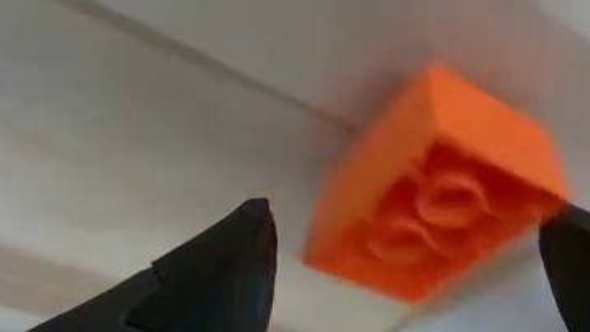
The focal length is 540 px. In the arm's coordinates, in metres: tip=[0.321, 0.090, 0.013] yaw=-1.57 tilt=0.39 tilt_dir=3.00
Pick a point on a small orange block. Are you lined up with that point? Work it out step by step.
Small orange block: pixel (445, 184)
Where the gripper would land: (416, 223)
Gap right in the picture ≈ 0.004 m
Gap up in the picture ≈ 0.016 m
Picture right, in the arm's axes = (cos(yaw), sin(yaw)) = (cos(-1.57), sin(-1.57)) = (0.001, -1.000)
Picture up, in the arm's axes = (-sin(yaw), cos(yaw)) = (1.000, 0.001)
Move = gap right * picture right + gap up * picture up = 0.004 * (0.001, -1.000) + 0.016 * (1.000, 0.001) = (0.016, -0.004) m
New position = tip + move = (0.321, 0.090) + (0.016, -0.004) = (0.337, 0.086) m
Length of the move = sqrt(0.016^2 + (-0.004)^2) = 0.016 m
Lined up (within 0.02 m)? 0.016 < 0.02, so yes
